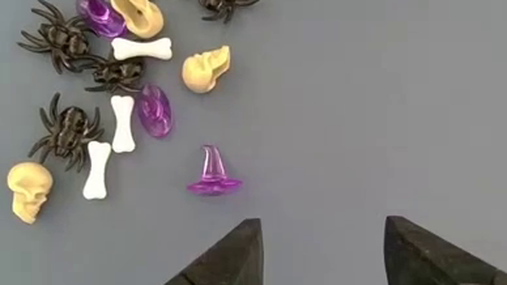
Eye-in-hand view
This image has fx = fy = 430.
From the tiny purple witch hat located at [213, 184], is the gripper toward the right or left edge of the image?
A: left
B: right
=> B
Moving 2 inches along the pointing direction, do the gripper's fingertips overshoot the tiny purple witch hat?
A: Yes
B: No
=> B
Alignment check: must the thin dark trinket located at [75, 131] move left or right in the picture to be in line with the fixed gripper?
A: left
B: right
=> B
